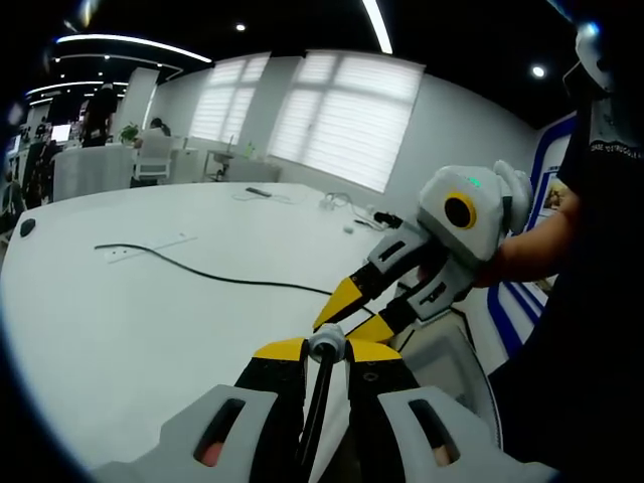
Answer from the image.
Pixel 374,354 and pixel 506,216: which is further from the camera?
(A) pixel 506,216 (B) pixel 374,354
A
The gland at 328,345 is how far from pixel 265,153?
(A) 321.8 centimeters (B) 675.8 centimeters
A
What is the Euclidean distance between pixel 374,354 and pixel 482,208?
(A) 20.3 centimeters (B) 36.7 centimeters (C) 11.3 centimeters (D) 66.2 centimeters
C
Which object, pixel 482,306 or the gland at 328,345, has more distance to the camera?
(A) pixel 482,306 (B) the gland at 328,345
A
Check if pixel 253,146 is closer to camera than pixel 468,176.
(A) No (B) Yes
A
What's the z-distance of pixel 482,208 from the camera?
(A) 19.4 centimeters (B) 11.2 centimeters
B
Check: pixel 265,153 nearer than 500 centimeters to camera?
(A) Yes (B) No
A
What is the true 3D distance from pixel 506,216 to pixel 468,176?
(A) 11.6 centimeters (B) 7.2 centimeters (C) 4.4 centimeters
C
